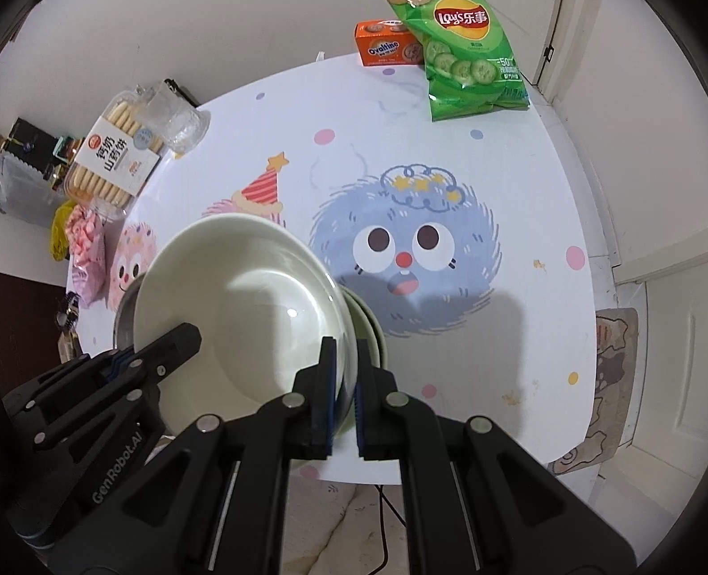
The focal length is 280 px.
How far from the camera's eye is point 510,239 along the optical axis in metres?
0.226

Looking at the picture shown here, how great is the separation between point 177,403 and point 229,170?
0.969 ft

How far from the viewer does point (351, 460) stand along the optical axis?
0.230 metres

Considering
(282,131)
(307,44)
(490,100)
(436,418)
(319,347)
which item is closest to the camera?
(436,418)

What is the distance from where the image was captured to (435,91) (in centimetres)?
22.8

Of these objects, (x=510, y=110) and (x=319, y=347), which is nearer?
(x=319, y=347)

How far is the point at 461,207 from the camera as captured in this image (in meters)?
0.240

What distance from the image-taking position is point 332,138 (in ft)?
0.921

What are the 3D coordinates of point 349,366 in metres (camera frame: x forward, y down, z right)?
(0.094, 0.028, -0.001)

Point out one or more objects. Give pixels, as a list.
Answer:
- pale green bowl [376,330]

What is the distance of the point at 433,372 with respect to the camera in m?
0.227

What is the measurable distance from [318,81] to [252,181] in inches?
6.95

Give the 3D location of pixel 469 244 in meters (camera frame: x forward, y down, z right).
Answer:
(0.234, -0.039, 0.106)

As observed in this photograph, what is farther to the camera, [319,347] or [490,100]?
[490,100]

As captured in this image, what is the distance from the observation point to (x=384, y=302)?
24.5 cm

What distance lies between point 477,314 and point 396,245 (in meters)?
0.097

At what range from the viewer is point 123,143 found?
0.923ft

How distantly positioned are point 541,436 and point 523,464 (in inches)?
8.96
